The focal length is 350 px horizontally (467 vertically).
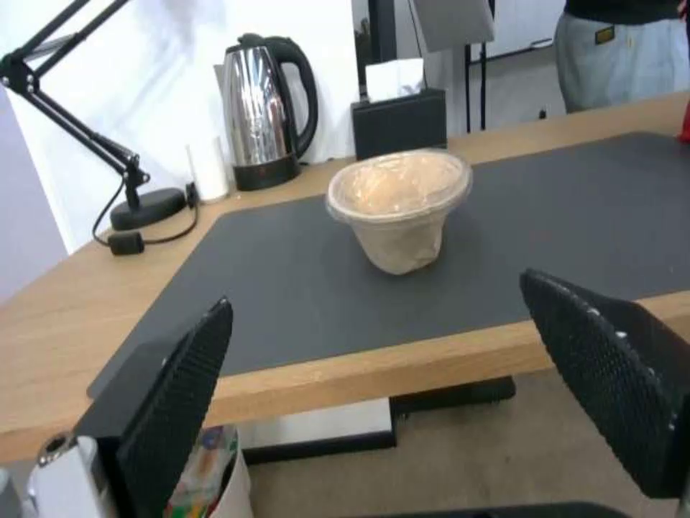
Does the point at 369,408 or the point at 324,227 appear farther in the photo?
the point at 369,408

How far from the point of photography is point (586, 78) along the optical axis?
1.178m

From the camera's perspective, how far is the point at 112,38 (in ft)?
2.724

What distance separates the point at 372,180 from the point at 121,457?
41.2 centimetres

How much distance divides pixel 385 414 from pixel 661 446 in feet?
4.229

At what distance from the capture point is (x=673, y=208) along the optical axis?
38.9 cm

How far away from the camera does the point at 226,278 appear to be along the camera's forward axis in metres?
0.438

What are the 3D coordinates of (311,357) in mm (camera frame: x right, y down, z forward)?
(-28, 53, 287)

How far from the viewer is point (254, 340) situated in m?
0.322

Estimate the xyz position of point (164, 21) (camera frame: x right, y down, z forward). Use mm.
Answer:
(-427, -443, 818)

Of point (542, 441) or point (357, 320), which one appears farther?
point (542, 441)

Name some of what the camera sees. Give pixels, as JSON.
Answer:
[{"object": "beige plastic-wrapped bowl", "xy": [399, 206]}]

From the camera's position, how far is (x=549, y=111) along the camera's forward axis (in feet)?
9.385

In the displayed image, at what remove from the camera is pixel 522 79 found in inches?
111.90

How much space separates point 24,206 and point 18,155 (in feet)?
0.317

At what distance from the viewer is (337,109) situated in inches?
34.61

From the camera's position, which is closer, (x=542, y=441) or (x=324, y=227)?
(x=324, y=227)

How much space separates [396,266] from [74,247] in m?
1.048
